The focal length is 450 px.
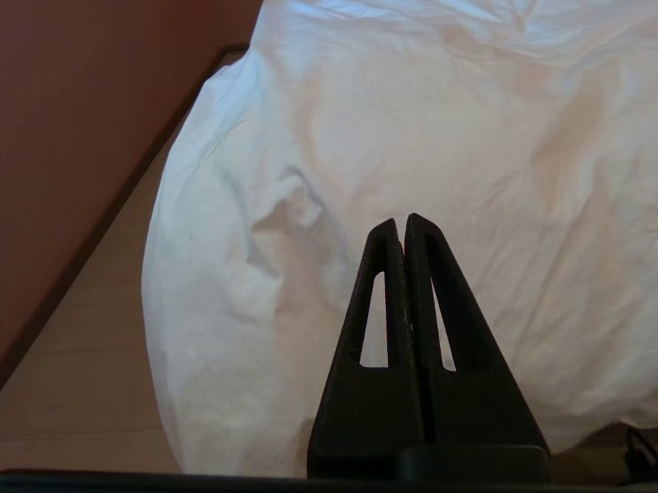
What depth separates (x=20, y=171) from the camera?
115.8 centimetres

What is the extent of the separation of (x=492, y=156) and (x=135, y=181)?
1.503m

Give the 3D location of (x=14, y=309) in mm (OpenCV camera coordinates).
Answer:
(-741, 150, 1105)

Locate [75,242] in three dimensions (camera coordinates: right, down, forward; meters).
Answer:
(-0.713, -0.010, 1.317)

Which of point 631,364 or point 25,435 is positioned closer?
point 631,364

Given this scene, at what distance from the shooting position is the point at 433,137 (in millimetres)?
356

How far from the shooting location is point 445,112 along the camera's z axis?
368 millimetres

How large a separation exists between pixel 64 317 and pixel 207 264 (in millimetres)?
979

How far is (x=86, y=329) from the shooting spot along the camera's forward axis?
1.132m

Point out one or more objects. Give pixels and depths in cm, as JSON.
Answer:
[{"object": "narrow floor strip", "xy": [81, 357], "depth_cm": 107.1}]

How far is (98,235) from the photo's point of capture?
1394 mm

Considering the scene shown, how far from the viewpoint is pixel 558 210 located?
1.058ft

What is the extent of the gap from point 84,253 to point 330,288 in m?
1.193

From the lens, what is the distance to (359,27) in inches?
20.84

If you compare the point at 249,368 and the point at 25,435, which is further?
the point at 25,435

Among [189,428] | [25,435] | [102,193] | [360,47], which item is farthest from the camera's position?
[102,193]

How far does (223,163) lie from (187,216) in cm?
6.0

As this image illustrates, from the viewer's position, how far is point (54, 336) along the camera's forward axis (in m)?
1.133
